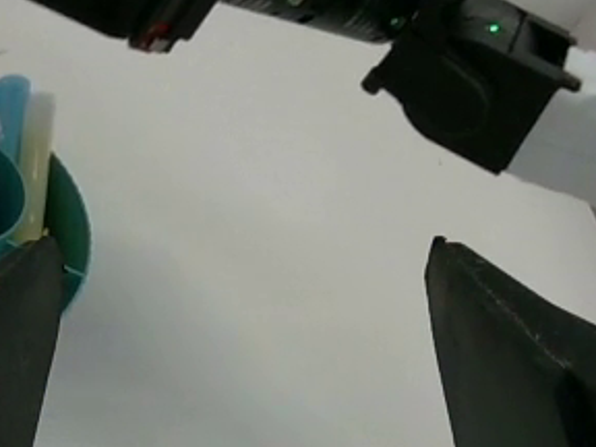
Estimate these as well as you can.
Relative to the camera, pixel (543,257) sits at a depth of 85.3 centimeters.
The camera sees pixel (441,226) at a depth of 77.4 centimeters.
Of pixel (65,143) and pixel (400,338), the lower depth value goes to pixel (65,143).
